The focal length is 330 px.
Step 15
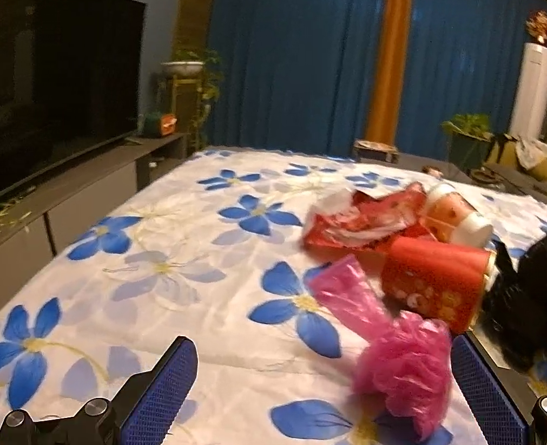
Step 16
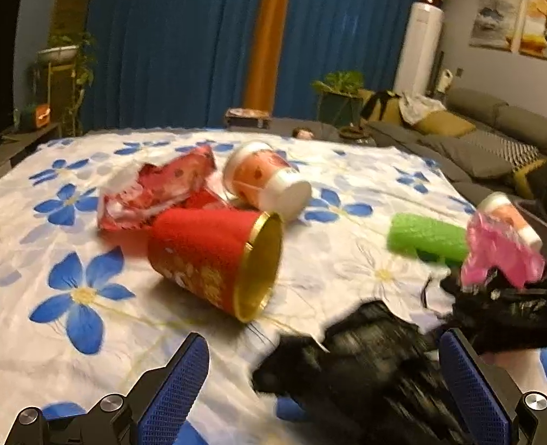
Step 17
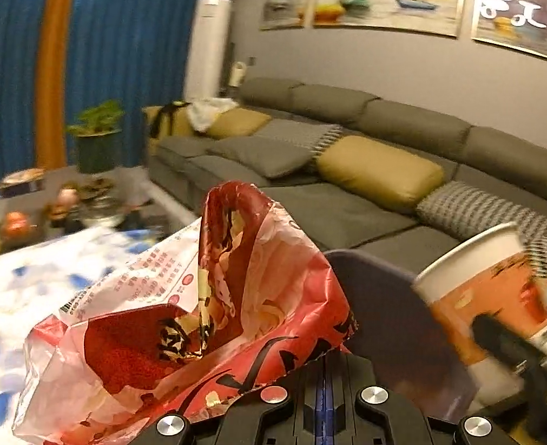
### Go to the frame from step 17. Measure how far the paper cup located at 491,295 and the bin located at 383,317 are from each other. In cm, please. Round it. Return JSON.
{"estimate_cm": 27}

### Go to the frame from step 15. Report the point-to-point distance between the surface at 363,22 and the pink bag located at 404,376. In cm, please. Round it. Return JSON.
{"estimate_cm": 337}

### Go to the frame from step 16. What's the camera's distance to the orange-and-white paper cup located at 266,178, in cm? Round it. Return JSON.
{"estimate_cm": 33}

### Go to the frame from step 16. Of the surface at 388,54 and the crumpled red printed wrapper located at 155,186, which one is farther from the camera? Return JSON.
{"estimate": "surface at 388,54"}

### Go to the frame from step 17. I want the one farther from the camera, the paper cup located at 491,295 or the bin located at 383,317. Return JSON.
{"estimate": "bin"}

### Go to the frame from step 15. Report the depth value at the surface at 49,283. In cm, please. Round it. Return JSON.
{"estimate_cm": 26}

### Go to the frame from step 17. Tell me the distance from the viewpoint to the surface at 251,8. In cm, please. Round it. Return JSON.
{"estimate_cm": 278}

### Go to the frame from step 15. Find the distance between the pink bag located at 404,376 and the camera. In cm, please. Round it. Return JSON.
{"estimate_cm": 15}

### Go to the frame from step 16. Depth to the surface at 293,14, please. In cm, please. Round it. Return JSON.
{"estimate_cm": 277}

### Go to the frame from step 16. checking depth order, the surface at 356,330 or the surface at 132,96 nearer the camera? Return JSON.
{"estimate": "surface at 356,330"}

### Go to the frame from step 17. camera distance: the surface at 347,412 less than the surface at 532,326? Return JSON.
{"estimate": true}

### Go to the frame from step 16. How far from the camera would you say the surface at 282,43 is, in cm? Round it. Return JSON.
{"estimate_cm": 289}

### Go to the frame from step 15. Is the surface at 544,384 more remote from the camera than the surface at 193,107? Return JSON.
{"estimate": false}

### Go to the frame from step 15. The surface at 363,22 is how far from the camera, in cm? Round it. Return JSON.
{"estimate_cm": 272}

